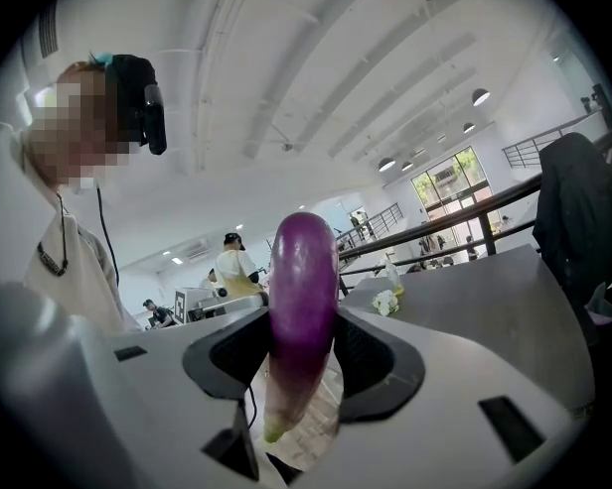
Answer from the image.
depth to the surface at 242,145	2.574 meters
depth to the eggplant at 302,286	0.085 meters
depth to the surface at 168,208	2.019 meters
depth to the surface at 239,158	2.867 meters
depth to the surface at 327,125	3.203 meters
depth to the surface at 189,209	2.225 meters
